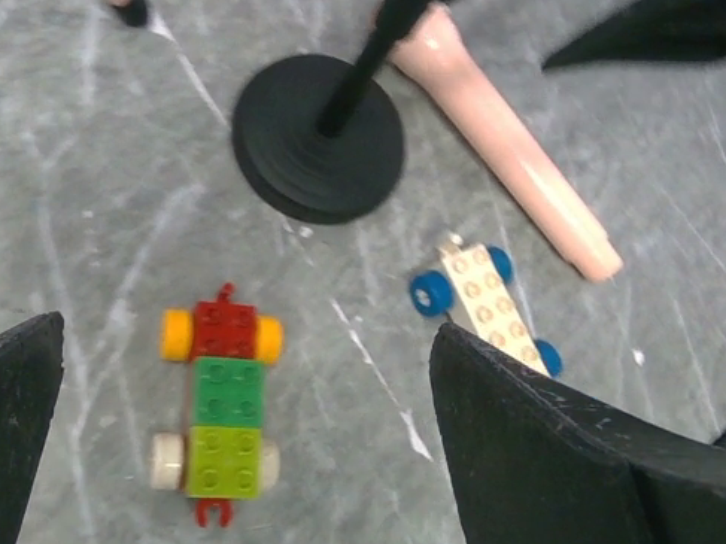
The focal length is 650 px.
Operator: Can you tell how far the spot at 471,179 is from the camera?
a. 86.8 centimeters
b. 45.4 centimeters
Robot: b
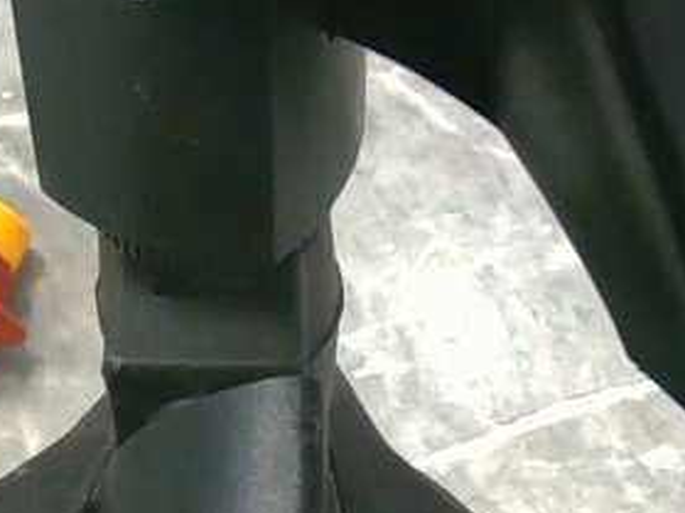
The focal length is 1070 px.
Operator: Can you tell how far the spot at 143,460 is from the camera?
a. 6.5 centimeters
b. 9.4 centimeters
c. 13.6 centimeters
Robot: b
